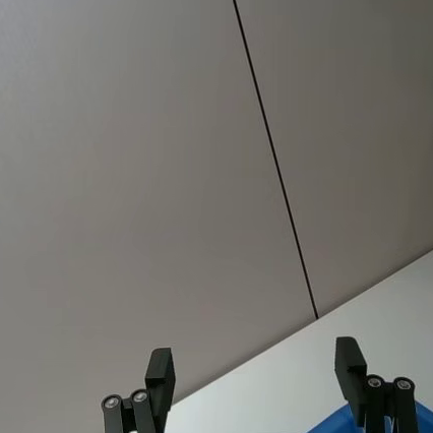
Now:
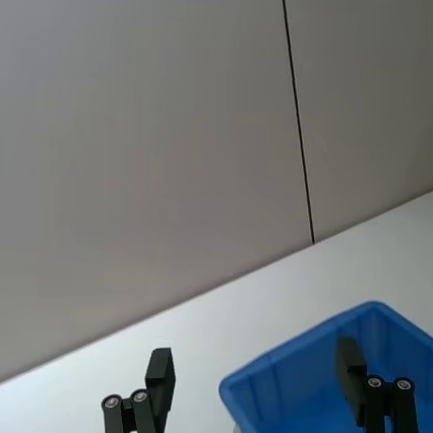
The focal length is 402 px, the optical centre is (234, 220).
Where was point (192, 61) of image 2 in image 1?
[175, 153]
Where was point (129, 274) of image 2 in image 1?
[126, 372]
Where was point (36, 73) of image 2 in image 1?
[22, 182]
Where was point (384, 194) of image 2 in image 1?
[383, 259]
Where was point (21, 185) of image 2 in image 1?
[10, 292]
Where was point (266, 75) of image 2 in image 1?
[249, 158]
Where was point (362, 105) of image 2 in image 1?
[348, 175]
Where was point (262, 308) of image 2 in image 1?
[269, 397]
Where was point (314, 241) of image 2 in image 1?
[318, 315]
